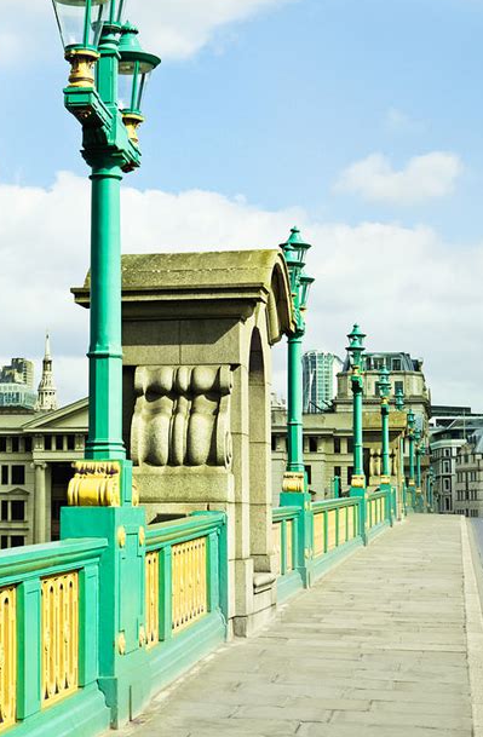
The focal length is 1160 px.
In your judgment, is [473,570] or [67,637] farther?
[473,570]

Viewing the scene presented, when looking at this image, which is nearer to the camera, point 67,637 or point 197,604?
point 67,637

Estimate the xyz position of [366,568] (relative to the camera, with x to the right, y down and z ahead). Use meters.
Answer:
(2.25, 3.60, 21.00)

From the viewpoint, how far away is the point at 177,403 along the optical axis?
11.6 metres

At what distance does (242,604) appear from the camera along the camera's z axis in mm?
11624

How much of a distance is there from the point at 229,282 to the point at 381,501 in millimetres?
27169

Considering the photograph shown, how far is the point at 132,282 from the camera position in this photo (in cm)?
1154

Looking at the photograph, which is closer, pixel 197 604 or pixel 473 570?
pixel 197 604

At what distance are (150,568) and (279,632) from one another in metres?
3.50

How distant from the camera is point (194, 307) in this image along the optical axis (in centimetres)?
1152

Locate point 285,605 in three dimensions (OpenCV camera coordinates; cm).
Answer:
(54, 295, 1454)

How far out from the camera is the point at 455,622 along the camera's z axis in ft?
43.0

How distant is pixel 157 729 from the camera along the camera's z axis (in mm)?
7361

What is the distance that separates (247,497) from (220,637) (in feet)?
5.26

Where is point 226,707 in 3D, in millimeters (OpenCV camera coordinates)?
(-100, 2331, 8053)

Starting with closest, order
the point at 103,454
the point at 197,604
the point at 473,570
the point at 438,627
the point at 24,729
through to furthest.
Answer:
the point at 24,729
the point at 103,454
the point at 197,604
the point at 438,627
the point at 473,570

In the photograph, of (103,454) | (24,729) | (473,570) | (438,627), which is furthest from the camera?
(473,570)

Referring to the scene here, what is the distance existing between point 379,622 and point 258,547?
157 cm

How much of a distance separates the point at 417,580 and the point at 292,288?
507cm

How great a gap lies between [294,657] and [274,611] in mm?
3183

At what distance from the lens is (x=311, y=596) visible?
15865mm

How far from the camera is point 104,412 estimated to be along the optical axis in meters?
7.71

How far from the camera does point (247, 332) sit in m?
11.9
